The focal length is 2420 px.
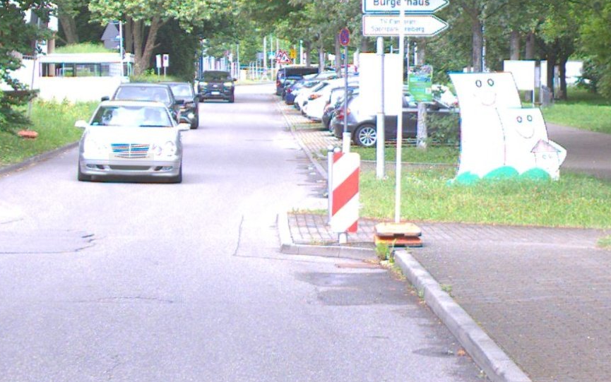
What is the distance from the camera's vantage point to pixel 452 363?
46.4ft

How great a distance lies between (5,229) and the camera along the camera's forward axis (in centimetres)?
2694

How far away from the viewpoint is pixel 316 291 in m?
19.1

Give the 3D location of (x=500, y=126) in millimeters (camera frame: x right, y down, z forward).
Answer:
(2919, -958, 36279)

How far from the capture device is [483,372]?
13582 mm

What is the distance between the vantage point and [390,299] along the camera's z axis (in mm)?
18474

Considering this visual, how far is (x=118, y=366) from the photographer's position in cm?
1368

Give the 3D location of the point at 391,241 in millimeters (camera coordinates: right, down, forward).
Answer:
(868, 503, 24492)

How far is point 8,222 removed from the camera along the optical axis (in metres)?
28.3

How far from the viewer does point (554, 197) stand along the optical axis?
3307cm

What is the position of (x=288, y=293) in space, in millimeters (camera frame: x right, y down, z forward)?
(-133, 787, 18687)

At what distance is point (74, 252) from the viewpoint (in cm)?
2341
